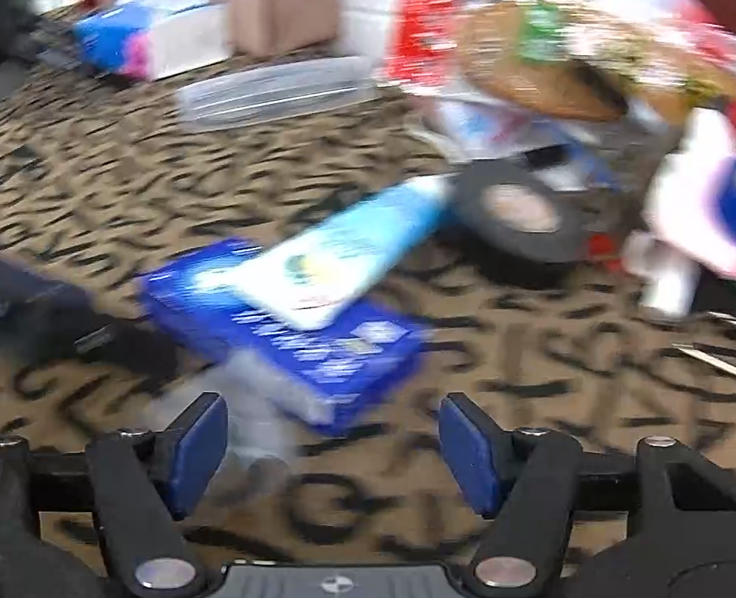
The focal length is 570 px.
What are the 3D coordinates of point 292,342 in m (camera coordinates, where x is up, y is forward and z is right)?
(-0.016, 0.209, -0.027)

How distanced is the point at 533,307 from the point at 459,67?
0.566 ft

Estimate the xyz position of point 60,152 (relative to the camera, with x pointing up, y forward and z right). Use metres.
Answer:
(0.108, 0.382, -0.231)

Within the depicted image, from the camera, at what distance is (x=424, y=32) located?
337 millimetres

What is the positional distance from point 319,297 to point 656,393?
0.14 m

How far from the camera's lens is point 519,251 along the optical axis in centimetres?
25.7

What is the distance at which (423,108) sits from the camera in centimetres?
37.2

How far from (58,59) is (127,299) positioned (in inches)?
12.22

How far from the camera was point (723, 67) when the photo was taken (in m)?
0.32

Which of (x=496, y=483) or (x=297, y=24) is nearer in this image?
(x=496, y=483)

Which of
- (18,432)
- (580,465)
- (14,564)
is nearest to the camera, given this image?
(14,564)

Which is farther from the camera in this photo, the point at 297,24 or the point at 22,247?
the point at 297,24

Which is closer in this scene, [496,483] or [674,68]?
[496,483]

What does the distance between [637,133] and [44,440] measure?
348 mm

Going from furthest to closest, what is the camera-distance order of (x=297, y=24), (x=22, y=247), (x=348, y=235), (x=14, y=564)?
1. (x=297, y=24)
2. (x=22, y=247)
3. (x=348, y=235)
4. (x=14, y=564)

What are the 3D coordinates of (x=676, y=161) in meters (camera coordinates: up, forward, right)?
(0.073, 0.280, 0.171)

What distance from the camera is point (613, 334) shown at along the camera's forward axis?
245mm

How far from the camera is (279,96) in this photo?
417 mm

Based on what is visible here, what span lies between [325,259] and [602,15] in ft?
0.82

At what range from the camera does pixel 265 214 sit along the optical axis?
12.60 inches

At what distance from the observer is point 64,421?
0.649ft

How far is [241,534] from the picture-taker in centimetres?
16.8

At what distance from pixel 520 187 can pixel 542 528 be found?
0.25 metres
